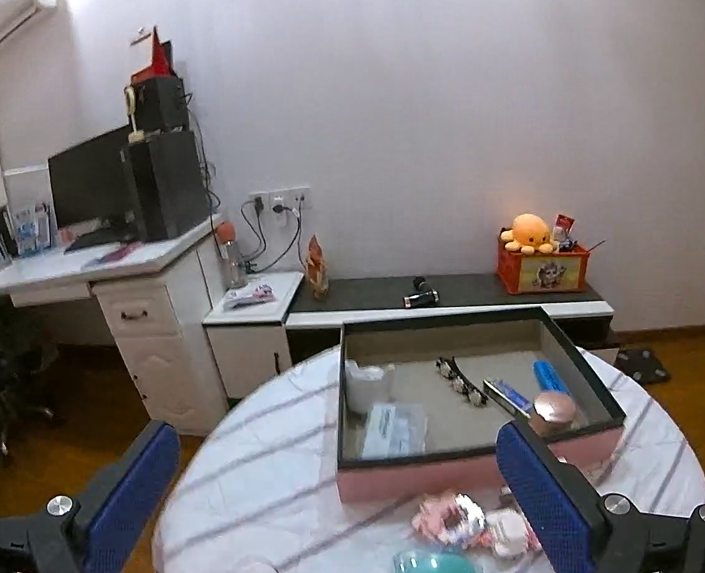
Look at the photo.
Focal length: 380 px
So how far away from us is the orange box at pixel (x=544, y=270) in this picture in mm? Format: JSON
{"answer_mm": 1284}

At what distance from the camera does the round striped table at pixel (x=282, y=501) appear in mm? Format: JSON
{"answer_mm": 312}

distance from camera to the white cup at pixel (x=366, y=385) in mm? Format: JSON
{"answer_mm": 400}

